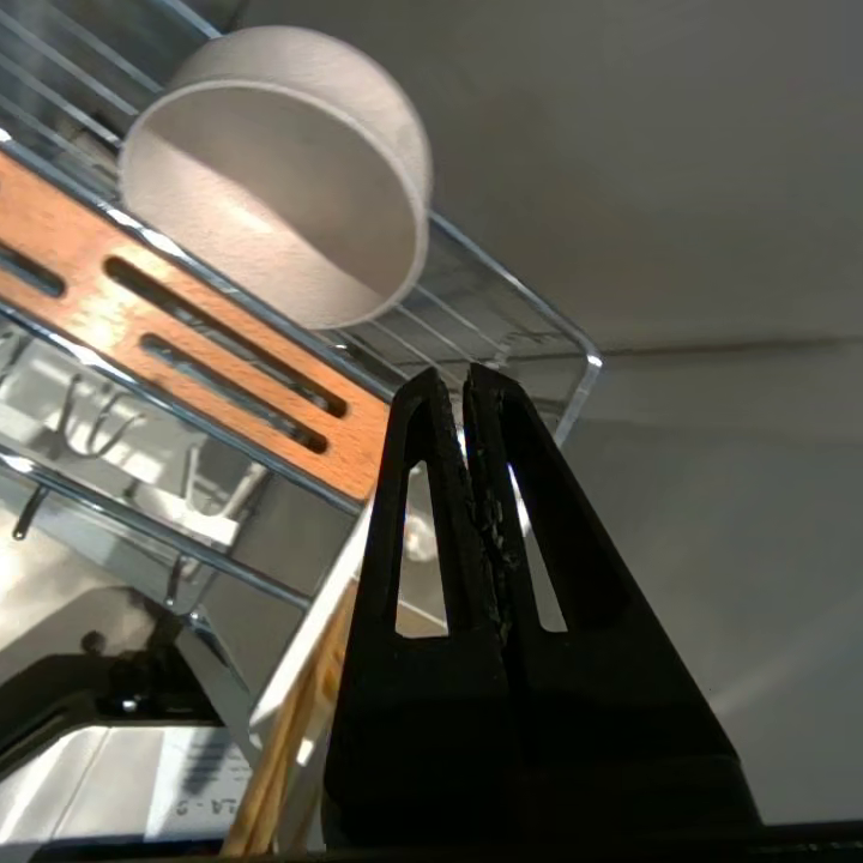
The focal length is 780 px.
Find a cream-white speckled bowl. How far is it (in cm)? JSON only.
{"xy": [240, 193], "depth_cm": 32.1}
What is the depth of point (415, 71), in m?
0.37
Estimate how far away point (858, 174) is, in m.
0.29
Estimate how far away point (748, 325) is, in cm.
39.2
